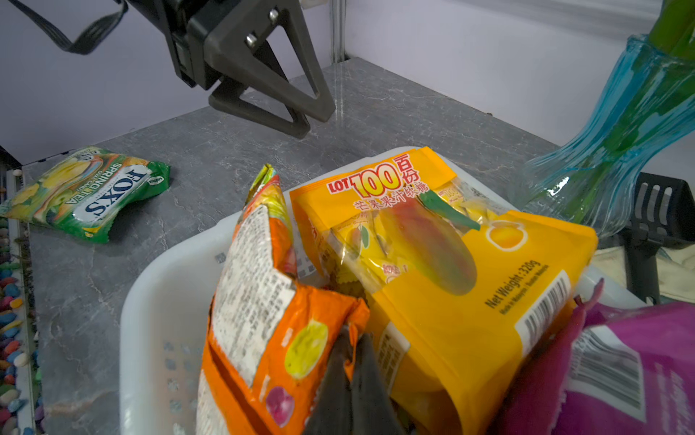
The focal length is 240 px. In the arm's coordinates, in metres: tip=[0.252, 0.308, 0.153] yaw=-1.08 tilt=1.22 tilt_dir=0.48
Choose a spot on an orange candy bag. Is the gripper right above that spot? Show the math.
Orange candy bag: at (256, 300)
Where the gripper would land: (349, 351)
Error right in the picture ≈ -0.032 m
Error up in the picture ≈ 0.007 m
Picture right, in the arm's axes = (cos(yaw), sin(yaw)) = (cos(-1.08), sin(-1.08)) = (0.471, -0.882)
Picture up, in the arm's axes = (-sin(yaw), cos(yaw)) = (0.882, 0.471)
Move = error right · picture right + error up · picture up = -0.032 · (0.471, -0.882) + 0.007 · (0.882, 0.471) = (-0.009, 0.032) m
Goal = tip + move = (0.252, 0.308) + (-0.009, 0.032) = (0.243, 0.340) m
Length of the move = √((-0.009)² + 0.032²) = 0.033 m
Lined up (within 0.02 m)? 0.033 ≥ 0.02, so no
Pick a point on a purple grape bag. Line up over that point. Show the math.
Purple grape bag: at (620, 357)
Where the gripper would land: (349, 351)
Error right in the picture ≈ 0.118 m
Error up in the picture ≈ 0.002 m
Picture right, in the arm's axes = (cos(yaw), sin(yaw)) = (cos(-1.08), sin(-1.08)) = (0.471, -0.882)
Picture up, in the arm's axes = (-sin(yaw), cos(yaw)) = (0.882, 0.471)
Move = error right · picture right + error up · picture up = 0.118 · (0.471, -0.882) + 0.002 · (0.882, 0.471) = (0.057, -0.103) m
Goal = tip + move = (0.252, 0.308) + (0.057, -0.103) = (0.309, 0.205) m
Length of the move = √(0.057² + (-0.103)²) = 0.118 m
Lined up before the move (within 0.02 m)? 0.118 ≥ 0.02, so no
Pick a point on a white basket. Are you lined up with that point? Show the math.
White basket: at (139, 300)
Where the gripper would land: (349, 351)
Error right in the picture ≈ -0.123 m
Error up in the picture ≈ 0.034 m
Picture right, in the arm's axes = (cos(yaw), sin(yaw)) = (cos(-1.08), sin(-1.08)) = (0.471, -0.882)
Picture up, in the arm's axes = (-sin(yaw), cos(yaw)) = (0.882, 0.471)
Move = error right · picture right + error up · picture up = -0.123 · (0.471, -0.882) + 0.034 · (0.882, 0.471) = (-0.028, 0.124) m
Goal = tip + move = (0.252, 0.308) + (-0.028, 0.124) = (0.224, 0.432) m
Length of the move = √((-0.028)² + 0.124²) = 0.127 m
Lined up (within 0.02 m)? 0.127 ≥ 0.02, so no
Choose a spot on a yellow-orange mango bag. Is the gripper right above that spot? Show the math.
Yellow-orange mango bag: at (433, 245)
Where the gripper would land: (349, 351)
Error right in the picture ≈ 0.048 m
Error up in the picture ≈ 0.053 m
Picture right, in the arm's axes = (cos(yaw), sin(yaw)) = (cos(-1.08), sin(-1.08)) = (0.471, -0.882)
Picture up, in the arm's axes = (-sin(yaw), cos(yaw)) = (0.882, 0.471)
Move = error right · picture right + error up · picture up = 0.048 · (0.471, -0.882) + 0.053 · (0.882, 0.471) = (0.069, -0.017) m
Goal = tip + move = (0.252, 0.308) + (0.069, -0.017) = (0.321, 0.291) m
Length of the move = √(0.069² + (-0.017)²) = 0.071 m
Lined up (within 0.02 m)? 0.071 ≥ 0.02, so no
